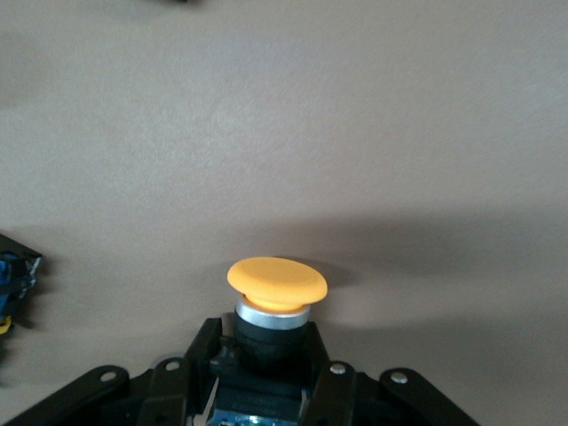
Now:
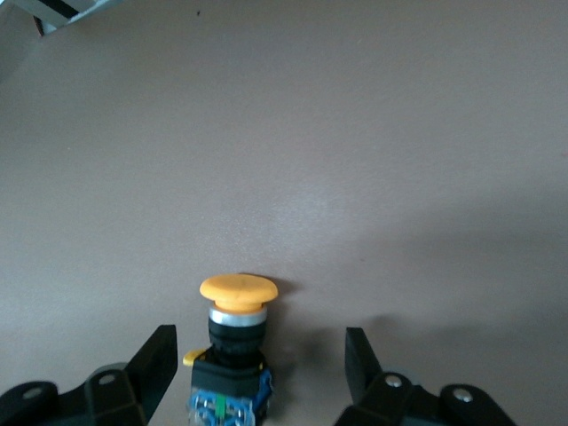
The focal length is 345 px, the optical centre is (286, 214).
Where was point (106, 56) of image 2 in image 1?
out of view
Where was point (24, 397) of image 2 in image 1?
on the gripper
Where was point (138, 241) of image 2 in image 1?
out of view
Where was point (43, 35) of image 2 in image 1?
out of view
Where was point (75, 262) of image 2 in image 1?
out of view
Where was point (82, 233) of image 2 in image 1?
out of view
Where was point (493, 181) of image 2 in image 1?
out of view
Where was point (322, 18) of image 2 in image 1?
out of view
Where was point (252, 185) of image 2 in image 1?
out of view
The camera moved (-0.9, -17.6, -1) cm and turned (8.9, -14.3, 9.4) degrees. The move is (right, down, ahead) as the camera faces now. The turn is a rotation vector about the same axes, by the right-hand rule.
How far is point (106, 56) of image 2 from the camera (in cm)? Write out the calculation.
Match in image 1: out of view, so can't triangulate
Depth ≈ 23.3 cm
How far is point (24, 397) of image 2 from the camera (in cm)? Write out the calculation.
Match in image 1: it moves with the camera, so can't triangulate
Depth ≈ 9.8 cm
